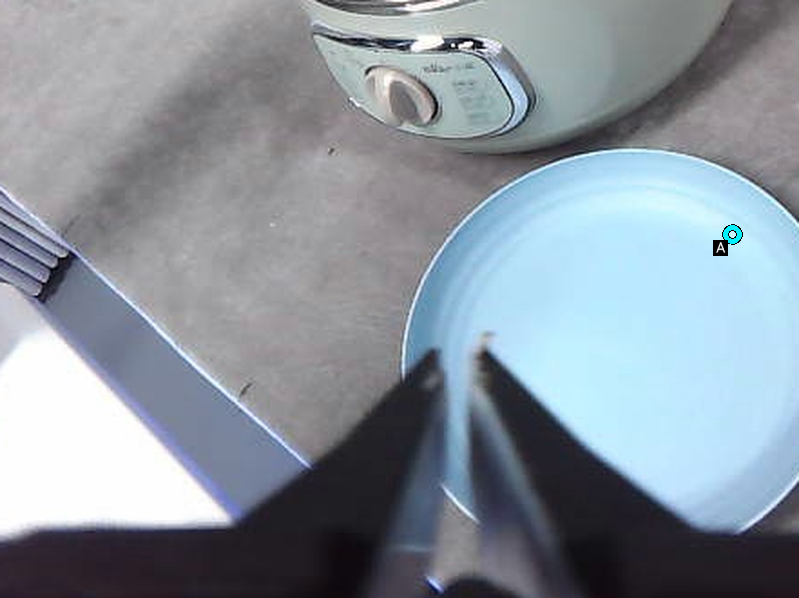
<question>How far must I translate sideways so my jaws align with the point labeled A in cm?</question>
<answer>13.2 centimeters to the right.</answer>
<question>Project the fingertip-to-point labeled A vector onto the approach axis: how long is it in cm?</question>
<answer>Approx. 24.5 centimeters.</answer>
